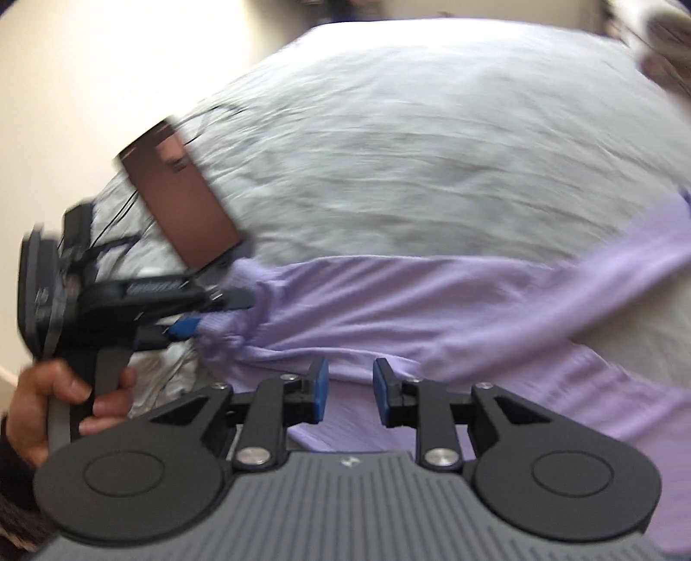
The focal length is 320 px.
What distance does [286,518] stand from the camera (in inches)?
1.60

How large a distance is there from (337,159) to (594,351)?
0.385m

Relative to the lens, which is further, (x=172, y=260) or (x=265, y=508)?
(x=172, y=260)

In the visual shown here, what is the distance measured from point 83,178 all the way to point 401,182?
4.878 feet

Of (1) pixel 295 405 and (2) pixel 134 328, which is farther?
(2) pixel 134 328

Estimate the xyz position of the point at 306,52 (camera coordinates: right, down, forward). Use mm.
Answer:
(-166, -949, 1038)

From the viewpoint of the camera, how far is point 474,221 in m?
0.286

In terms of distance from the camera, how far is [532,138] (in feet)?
1.085

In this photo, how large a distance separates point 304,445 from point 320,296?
5.20 inches

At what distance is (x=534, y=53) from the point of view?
496 millimetres

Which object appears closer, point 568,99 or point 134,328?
point 134,328

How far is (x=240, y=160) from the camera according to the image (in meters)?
0.544

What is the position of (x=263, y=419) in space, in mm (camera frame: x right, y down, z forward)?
(-21, 32, 71)

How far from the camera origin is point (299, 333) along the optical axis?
0.278 meters

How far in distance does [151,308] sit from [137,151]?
190mm

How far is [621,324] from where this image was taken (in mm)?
181

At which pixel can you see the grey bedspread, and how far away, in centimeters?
[432,151], 37.0 centimeters

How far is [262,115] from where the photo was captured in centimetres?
67.0
